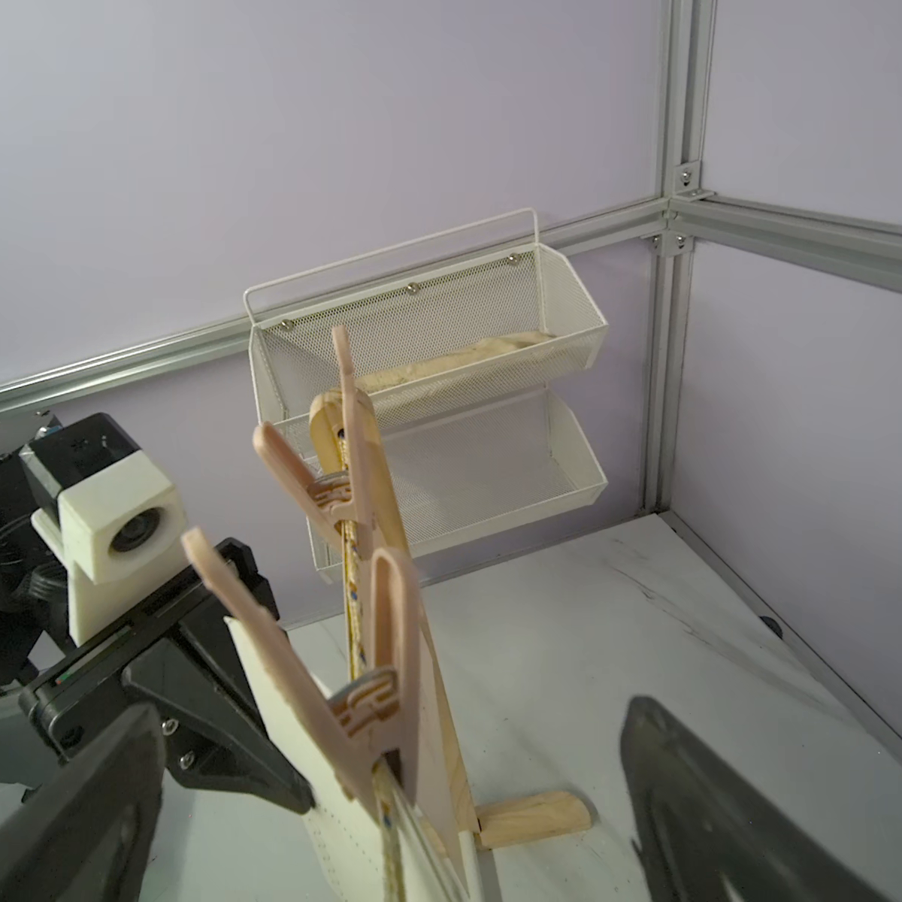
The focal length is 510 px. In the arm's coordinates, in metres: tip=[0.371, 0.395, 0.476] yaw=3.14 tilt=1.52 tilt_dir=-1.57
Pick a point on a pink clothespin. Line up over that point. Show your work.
Pink clothespin: pixel (373, 686)
Spot straight below the gripper: (401, 781)
Gap right in the picture ≈ -0.003 m
Gap up in the picture ≈ 0.010 m
Picture right, in the arm's axes = (cos(yaw), sin(yaw)) = (cos(3.14), sin(3.14)) = (-1.000, 0.002)
Picture up, in the arm's axes = (-sin(yaw), cos(yaw)) = (-0.002, -1.000)
Move = gap right · picture right + gap up · picture up = -0.003 · (-1.000, 0.002) + 0.010 · (-0.002, -1.000) = (0.003, -0.010) m
Target = tip + move = (0.371, 0.395) + (0.003, -0.010) = (0.374, 0.385) m
Length of the move = √(0.003² + (-0.010)²) = 0.010 m
Lined up before moving (within 0.02 m)? 0.010 < 0.02, so yes
